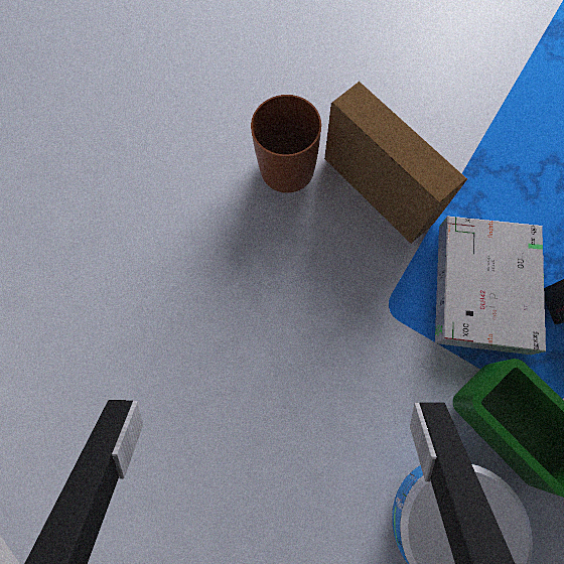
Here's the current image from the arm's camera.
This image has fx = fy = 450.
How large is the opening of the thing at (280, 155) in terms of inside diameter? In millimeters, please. 51
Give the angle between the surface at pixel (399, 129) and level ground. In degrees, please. 0
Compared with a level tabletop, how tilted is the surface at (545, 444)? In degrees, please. 0
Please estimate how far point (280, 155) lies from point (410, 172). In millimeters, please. 94
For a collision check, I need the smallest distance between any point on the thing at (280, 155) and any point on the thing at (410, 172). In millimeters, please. 8
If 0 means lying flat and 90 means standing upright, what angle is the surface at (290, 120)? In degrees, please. 88
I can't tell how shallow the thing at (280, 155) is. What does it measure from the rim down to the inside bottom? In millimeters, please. 61
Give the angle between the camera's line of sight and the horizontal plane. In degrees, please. 74
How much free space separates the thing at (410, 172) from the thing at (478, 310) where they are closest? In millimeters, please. 5
